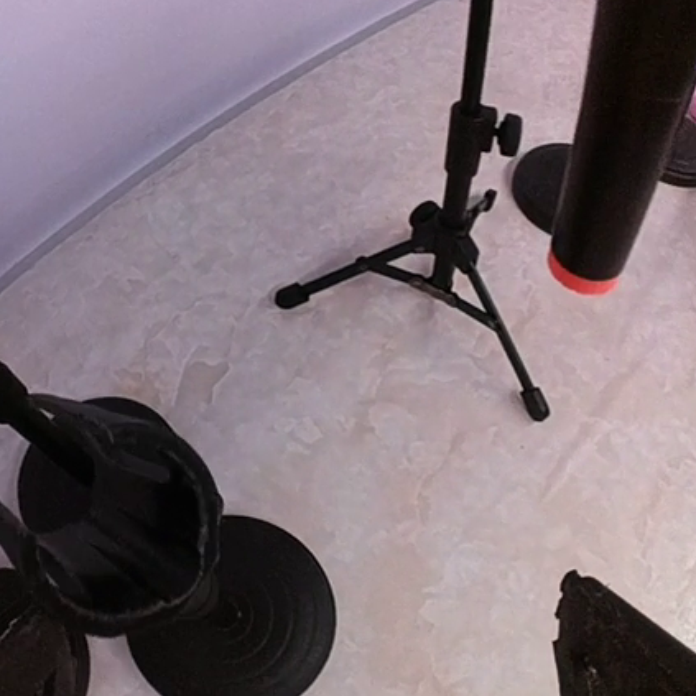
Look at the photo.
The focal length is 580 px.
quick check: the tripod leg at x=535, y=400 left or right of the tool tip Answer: right
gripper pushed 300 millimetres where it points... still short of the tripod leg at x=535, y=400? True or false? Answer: False
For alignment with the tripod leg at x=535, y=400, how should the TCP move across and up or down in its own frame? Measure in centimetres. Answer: 13.9 right / 9.3 down
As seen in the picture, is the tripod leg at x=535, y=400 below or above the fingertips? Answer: Above
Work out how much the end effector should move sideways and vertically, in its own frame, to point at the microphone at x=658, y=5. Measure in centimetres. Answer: 9.6 right / 11.5 up
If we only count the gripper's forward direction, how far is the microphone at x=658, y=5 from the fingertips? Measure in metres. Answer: 0.084
